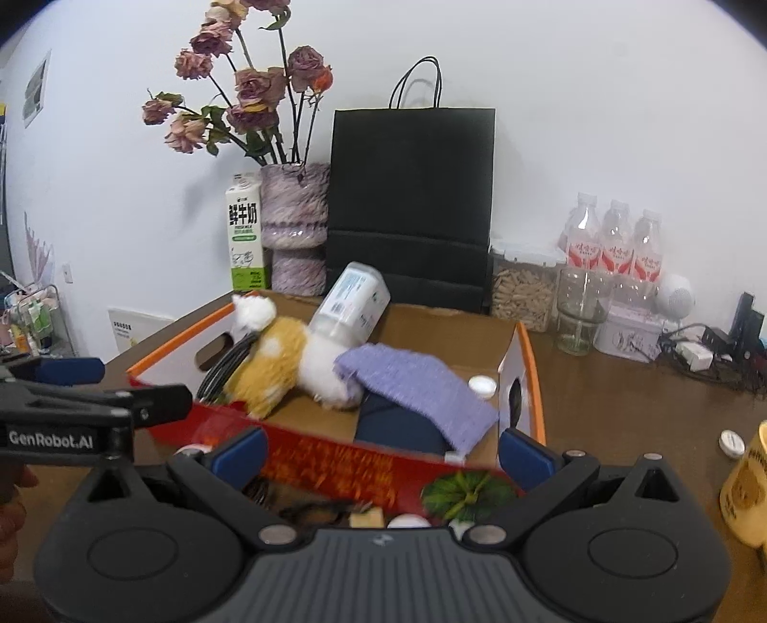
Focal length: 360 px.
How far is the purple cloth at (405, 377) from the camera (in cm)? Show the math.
Real size ≈ 13.8 cm
Edges: (358, 347), (487, 430)
Size in the image = √((487 − 358)² + (430 − 347)²) = 153 px
Depth = focal length × real size ÷ size in the image = 360 × 13.8 ÷ 153 = 32.5 cm
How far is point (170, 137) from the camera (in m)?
0.42
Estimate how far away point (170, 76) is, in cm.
60.1
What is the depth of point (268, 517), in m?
0.06
